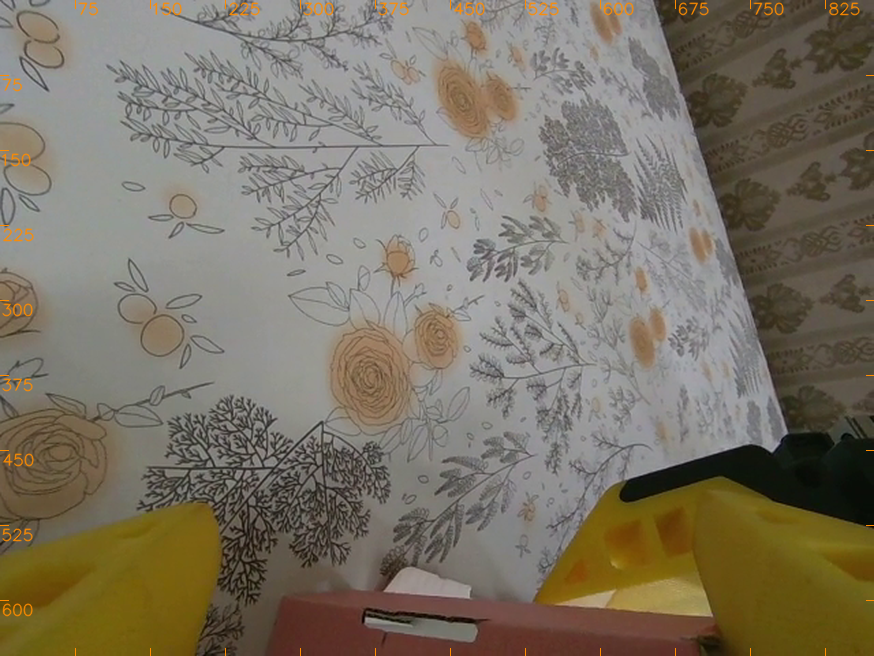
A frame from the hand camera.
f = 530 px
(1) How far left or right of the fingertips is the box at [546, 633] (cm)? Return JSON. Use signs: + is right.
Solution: {"right_cm": 1.7}
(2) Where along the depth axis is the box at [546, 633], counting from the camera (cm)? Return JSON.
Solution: {"answer_cm": 9.4}
